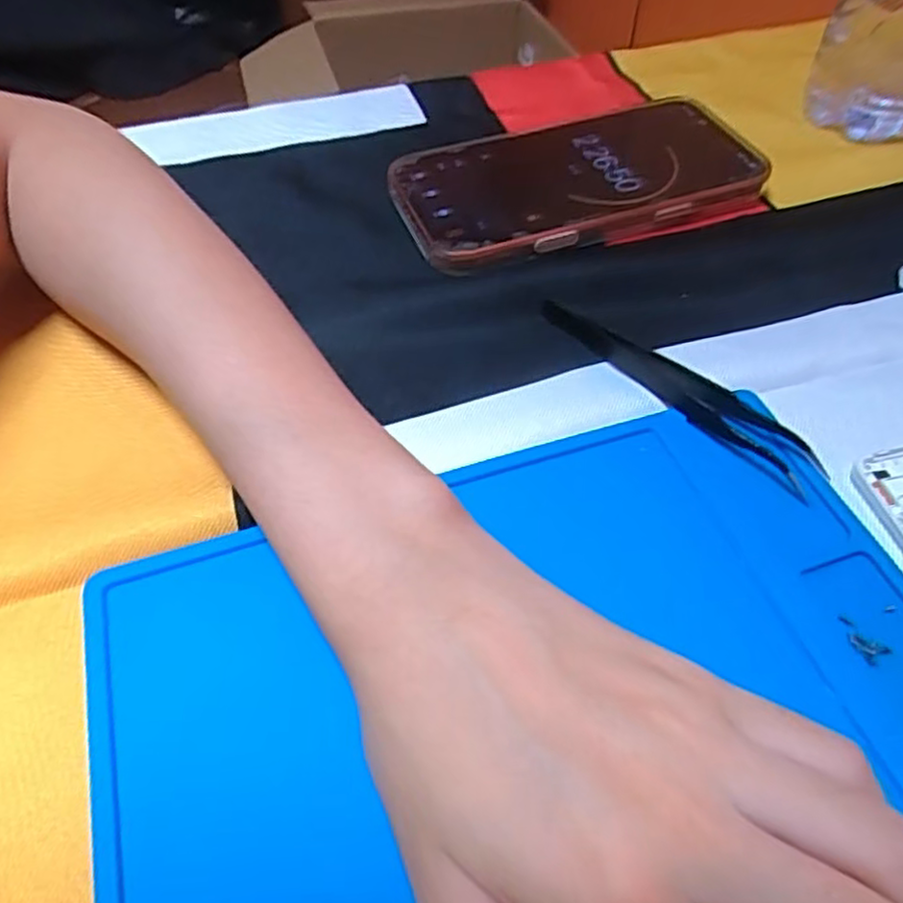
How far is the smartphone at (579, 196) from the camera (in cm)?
32.9
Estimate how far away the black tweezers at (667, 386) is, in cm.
25.3
